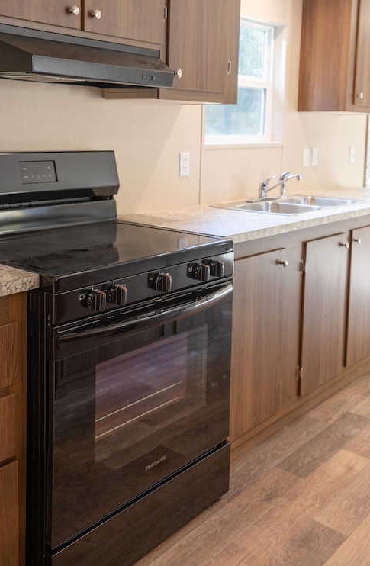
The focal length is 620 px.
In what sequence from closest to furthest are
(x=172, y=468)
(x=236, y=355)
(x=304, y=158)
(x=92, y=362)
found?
(x=92, y=362) → (x=172, y=468) → (x=236, y=355) → (x=304, y=158)

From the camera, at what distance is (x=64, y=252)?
1817 millimetres

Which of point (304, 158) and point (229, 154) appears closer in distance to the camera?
point (229, 154)

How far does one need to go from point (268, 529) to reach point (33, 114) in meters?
1.69

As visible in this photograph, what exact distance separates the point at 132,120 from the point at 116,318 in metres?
1.25

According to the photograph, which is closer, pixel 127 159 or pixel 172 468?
pixel 172 468

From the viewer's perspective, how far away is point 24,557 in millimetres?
1690

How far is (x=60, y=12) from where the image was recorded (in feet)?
6.26

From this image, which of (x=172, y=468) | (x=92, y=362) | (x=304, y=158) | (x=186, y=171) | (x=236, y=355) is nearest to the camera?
(x=92, y=362)

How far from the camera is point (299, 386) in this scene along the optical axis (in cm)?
291

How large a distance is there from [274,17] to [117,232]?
1935mm

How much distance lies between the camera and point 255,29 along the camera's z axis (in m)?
3.45

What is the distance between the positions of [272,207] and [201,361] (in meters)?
1.52

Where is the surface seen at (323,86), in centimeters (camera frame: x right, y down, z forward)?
(81, -115, 360)

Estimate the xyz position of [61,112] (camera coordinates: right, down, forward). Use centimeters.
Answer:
(-48, -66, 235)

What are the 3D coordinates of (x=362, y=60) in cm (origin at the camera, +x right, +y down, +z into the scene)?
(105, -131, 362)

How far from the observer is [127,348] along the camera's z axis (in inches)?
68.9

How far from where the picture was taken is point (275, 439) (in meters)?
2.78

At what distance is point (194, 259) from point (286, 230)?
2.38ft

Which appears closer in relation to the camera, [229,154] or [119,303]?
[119,303]

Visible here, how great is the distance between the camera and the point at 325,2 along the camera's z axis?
3.52m

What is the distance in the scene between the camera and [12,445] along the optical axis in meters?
1.59

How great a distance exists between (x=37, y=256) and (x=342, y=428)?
180cm
